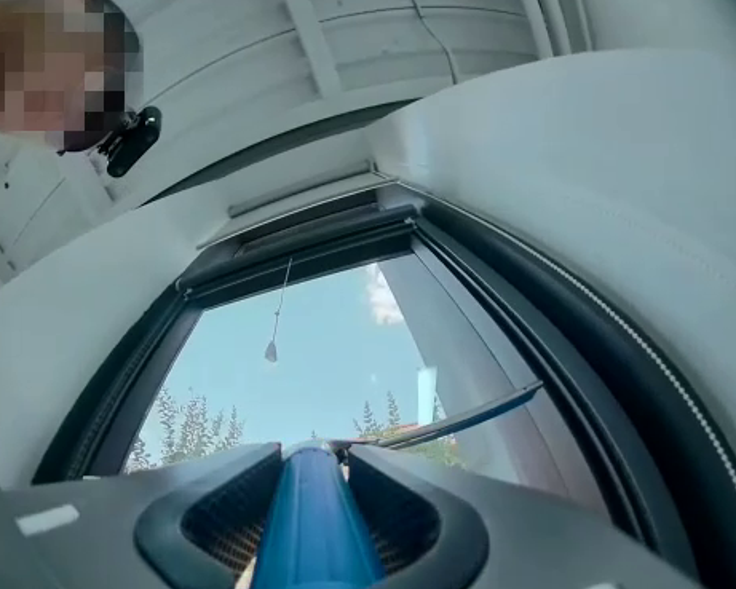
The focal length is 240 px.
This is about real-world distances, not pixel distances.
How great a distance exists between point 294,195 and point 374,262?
2.210ft

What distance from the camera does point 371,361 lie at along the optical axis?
45.3 centimetres

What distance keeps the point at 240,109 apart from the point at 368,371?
1.569 meters

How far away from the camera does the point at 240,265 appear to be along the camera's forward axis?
56.9 cm

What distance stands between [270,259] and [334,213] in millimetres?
668

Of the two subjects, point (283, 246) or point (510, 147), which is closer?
point (510, 147)

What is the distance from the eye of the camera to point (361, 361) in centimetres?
45.6

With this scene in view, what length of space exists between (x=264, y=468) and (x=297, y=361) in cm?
42.0

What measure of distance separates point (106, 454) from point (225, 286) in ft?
1.549

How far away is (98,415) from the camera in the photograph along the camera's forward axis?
218mm

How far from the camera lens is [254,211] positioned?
1050 mm

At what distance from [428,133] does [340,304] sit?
451 mm

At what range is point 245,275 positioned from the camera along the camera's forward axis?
56.8cm

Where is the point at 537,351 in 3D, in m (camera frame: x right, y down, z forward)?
(0.190, 0.057, 0.246)

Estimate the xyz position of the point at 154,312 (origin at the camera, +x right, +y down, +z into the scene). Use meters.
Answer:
(-0.540, 0.030, 0.466)

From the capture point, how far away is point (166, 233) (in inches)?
23.45

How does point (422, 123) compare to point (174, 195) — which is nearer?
point (422, 123)

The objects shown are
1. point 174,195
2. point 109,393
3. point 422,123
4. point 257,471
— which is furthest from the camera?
point 174,195

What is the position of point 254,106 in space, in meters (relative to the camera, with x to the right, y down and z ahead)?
(-0.586, -1.110, 1.125)

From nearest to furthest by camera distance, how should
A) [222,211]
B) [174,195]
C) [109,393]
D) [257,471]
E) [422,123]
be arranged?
[257,471] → [109,393] → [422,123] → [174,195] → [222,211]

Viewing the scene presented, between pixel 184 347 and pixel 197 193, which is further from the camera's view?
pixel 197 193

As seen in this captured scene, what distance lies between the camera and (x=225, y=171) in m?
1.150

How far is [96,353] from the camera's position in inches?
10.98
